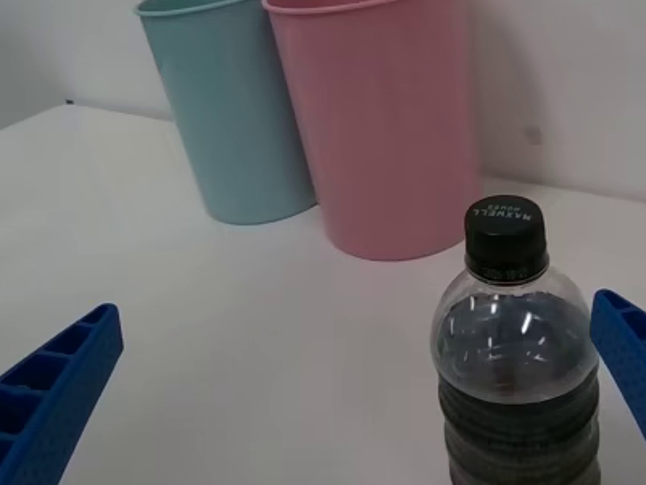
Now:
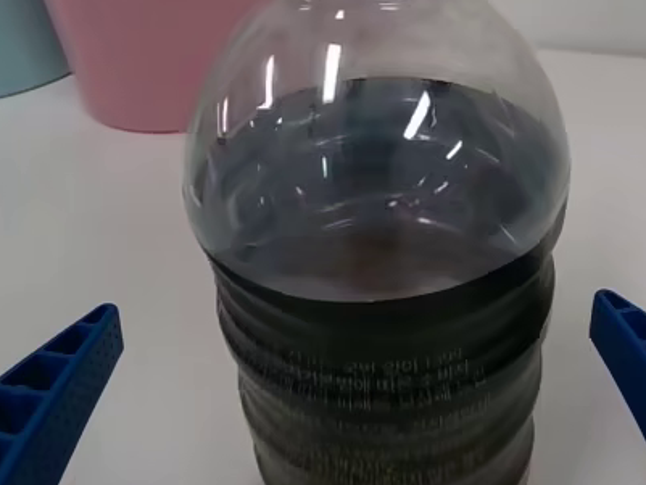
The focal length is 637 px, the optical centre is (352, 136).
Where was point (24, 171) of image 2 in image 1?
[292, 281]
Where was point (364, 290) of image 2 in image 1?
[503, 398]
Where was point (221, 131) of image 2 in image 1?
[451, 332]
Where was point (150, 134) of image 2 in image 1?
[372, 260]
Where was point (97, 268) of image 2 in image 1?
[345, 355]
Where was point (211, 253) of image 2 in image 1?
[442, 375]
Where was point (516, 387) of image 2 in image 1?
[576, 451]
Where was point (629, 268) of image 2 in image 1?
out of view
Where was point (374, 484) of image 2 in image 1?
out of view
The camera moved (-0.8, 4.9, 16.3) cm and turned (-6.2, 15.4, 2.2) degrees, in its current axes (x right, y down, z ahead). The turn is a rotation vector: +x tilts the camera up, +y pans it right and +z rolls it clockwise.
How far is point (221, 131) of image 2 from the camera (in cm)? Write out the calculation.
Same point in image 1: (451, 332)
Lens distortion: small
With the camera's turn undone = (451, 332) rotated by (6.2, -15.4, -2.2) degrees = (284, 257)
Parallax in y = 257 - 131 = 126 px
Pixels from centre = 257 - 136 = 121 px
Depth = (focal length * move down - pixels from centre * move ahead) / parallax = (637 * 4.9 - 121 * 16.3) / 126 = (3121.3 - 1972.3) / 126 = 1149 / 126 = 9.1 cm
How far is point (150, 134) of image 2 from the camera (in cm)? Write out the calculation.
Same point in image 1: (372, 260)
Lens distortion: small
With the camera's turn undone = (372, 260) rotated by (6.2, -15.4, -2.2) degrees = (202, 194)
Parallax in y = 194 - 134 = 60 px
Pixels from centre = 194 - 136 = 58 px
Depth = (focal length * move down - pixels from centre * move ahead) / parallax = (637 * 4.9 - 58 * 16.3) / 60 = (3121.3 - 945.4) / 60 = 2175.9 / 60 = 36.3 cm
